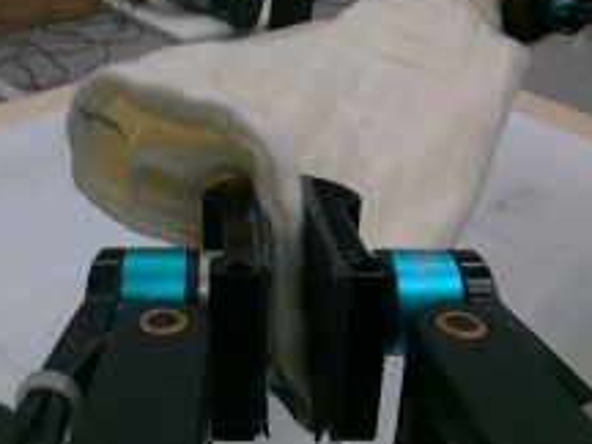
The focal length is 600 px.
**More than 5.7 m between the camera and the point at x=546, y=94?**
no

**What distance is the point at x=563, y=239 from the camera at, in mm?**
405 mm

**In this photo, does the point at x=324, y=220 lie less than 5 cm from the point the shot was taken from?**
no

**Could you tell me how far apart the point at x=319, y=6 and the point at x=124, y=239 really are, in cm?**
271.3 cm

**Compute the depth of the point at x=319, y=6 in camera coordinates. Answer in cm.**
283.7 cm

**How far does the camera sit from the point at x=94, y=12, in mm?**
2443 mm

